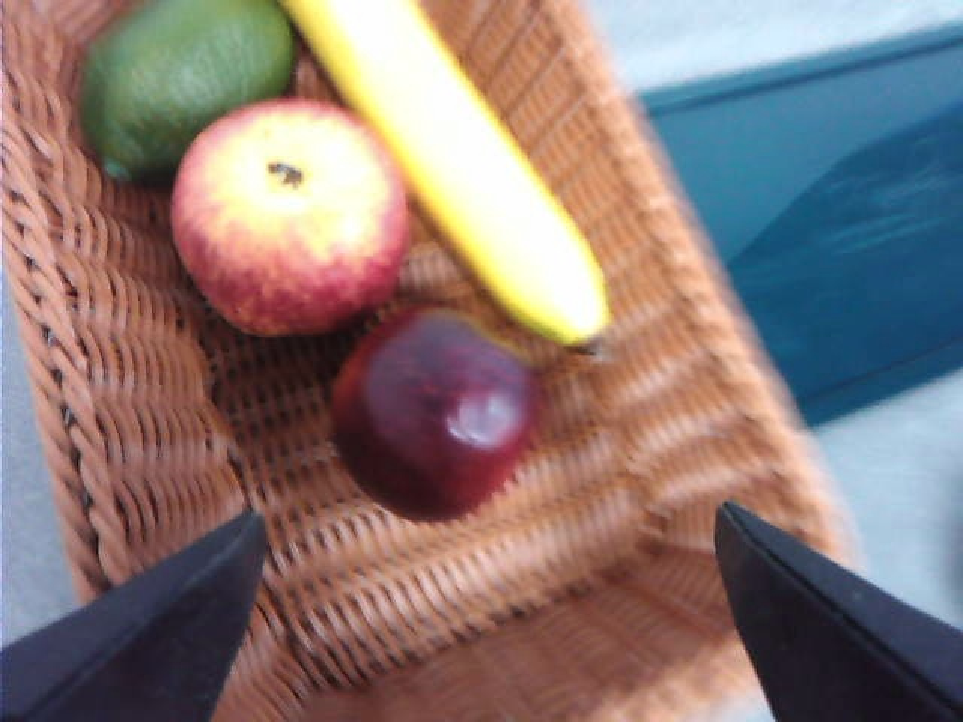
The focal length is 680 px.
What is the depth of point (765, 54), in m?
0.336
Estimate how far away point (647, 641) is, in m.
0.195
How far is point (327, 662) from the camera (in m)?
0.216
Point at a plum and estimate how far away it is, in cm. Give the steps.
Pixel: (434, 411)
Edges: (348, 359), (512, 475)
Size in pixels = √((512 − 348)² + (475 − 359)²) = 201 px
True size ≈ 5.9 cm
Distance = focal length × true size / size in pixels = 680 × 5.9 / 201 = 20.0 cm
